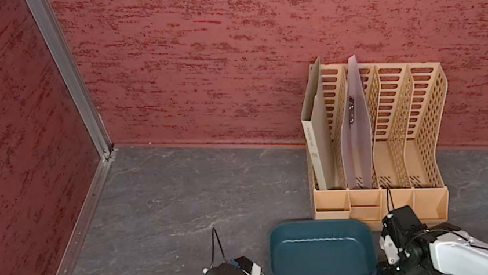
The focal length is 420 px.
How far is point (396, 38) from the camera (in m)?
0.991
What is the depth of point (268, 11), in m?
0.943
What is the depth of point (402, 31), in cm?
98.3
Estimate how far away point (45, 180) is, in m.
0.974
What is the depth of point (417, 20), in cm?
96.0
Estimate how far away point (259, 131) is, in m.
1.226
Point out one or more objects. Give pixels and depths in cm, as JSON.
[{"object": "pale pink paper sheet", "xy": [356, 158], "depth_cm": 120.1}]
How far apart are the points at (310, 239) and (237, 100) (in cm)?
42.6
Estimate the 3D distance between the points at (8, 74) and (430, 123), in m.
0.979
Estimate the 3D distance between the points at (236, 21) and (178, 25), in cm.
13.6
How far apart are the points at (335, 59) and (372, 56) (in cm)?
9.0
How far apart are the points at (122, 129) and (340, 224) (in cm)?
69.6
